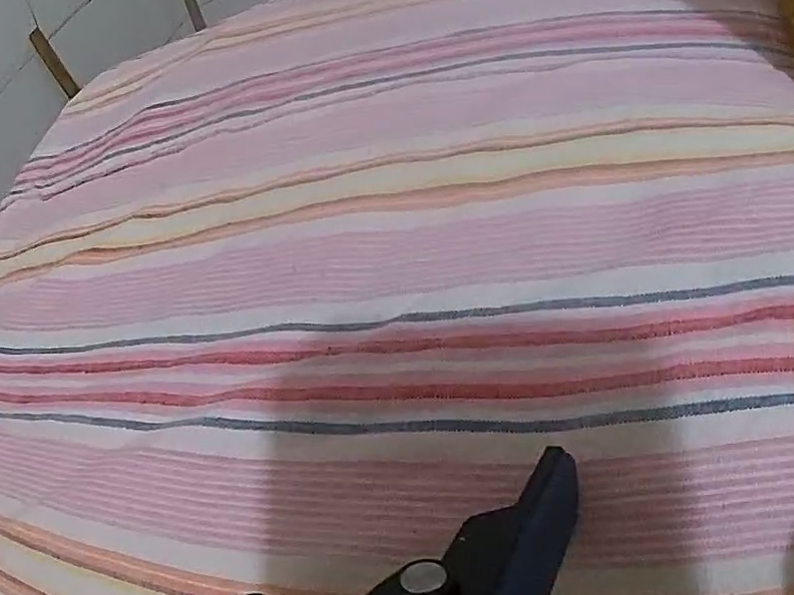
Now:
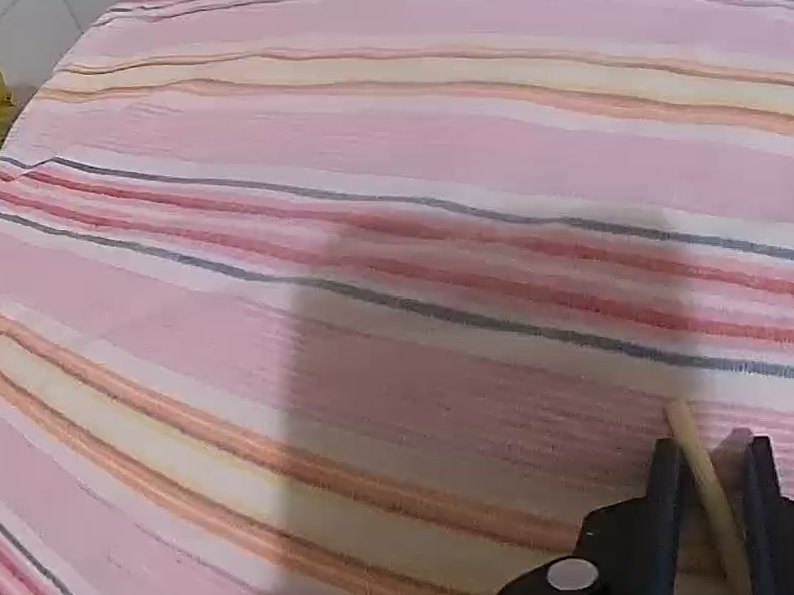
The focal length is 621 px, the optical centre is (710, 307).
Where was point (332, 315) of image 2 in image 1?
[217, 447]
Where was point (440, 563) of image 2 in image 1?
out of view
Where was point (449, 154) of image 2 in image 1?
[299, 277]
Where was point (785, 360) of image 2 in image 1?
[625, 405]
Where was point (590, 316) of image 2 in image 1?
[435, 403]
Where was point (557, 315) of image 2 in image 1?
[406, 408]
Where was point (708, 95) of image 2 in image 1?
[525, 164]
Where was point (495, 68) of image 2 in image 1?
[332, 185]
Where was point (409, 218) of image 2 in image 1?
[271, 345]
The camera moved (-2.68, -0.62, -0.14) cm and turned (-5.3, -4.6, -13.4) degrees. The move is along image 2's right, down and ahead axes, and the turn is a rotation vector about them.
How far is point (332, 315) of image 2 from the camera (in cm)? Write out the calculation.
Match in image 1: (217, 447)
Lens distortion: too large to triangulate
Estimated depth: about 12.9 cm
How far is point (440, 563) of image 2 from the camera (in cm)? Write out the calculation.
Match in image 1: out of view, so can't triangulate
Estimated depth: about 10.6 cm
